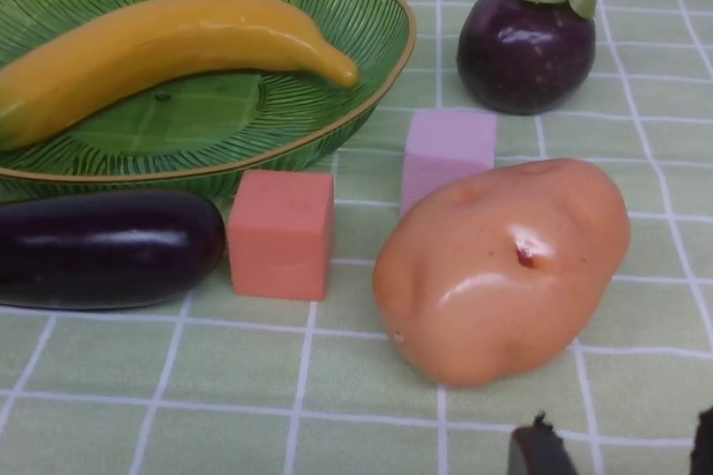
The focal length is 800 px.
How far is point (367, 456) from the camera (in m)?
0.25
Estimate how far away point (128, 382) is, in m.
0.27
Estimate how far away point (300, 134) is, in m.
0.36
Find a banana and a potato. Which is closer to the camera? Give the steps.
Banana: pixel (173, 37), depth ≈ 36.4 cm
Potato: pixel (501, 256), depth ≈ 22.9 cm
Comparison: 22.9 < 36.4
Closer to the camera: potato
